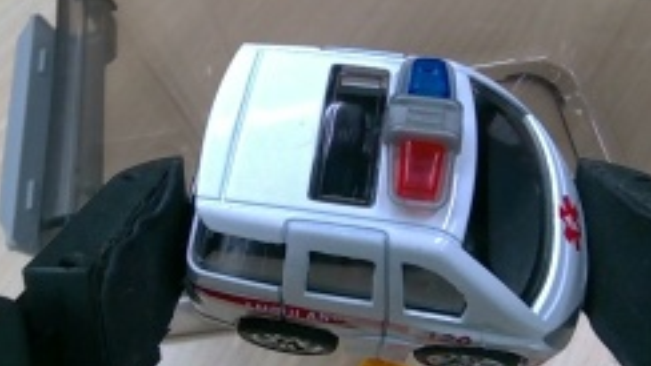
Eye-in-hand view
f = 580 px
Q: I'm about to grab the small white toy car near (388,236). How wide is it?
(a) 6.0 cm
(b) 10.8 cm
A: a
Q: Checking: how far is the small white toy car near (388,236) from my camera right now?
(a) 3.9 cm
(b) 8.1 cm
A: b
